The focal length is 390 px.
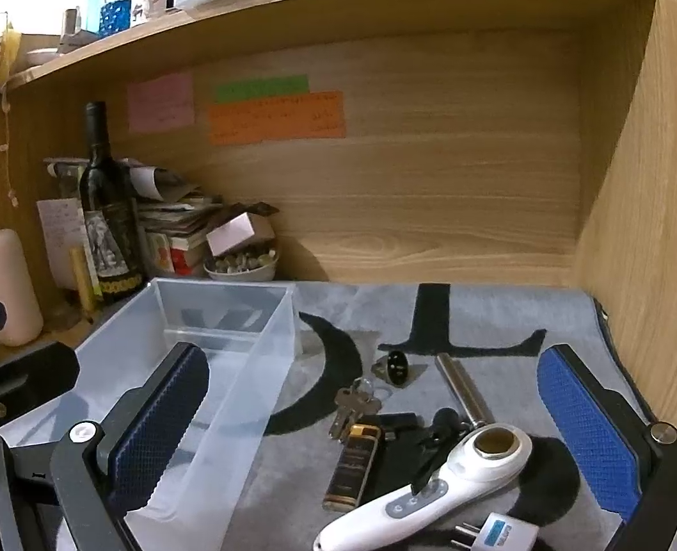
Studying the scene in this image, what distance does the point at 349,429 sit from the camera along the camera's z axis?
0.294 metres

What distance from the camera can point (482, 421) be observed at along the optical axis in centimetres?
27.4

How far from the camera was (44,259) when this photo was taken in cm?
50.6

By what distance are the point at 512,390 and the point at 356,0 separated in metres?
0.361

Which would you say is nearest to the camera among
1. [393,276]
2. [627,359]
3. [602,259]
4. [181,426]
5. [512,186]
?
[181,426]

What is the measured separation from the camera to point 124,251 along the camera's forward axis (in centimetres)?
45.2

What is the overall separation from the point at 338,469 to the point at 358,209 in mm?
365

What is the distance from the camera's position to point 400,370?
1.139ft

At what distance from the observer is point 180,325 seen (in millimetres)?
414

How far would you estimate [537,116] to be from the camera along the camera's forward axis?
0.418 metres

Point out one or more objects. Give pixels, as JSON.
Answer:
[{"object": "clear plastic rectangular bin", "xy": [228, 327]}]

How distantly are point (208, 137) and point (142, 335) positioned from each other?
1.082 ft

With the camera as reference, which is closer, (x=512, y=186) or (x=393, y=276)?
(x=512, y=186)

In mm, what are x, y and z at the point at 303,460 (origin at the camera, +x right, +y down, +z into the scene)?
(-27, 136, 269)

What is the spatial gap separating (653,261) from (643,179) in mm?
74

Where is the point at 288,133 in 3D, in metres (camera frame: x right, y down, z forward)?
(-0.072, -0.194, 0.518)

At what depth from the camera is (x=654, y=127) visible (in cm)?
22.8

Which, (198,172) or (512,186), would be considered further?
(198,172)
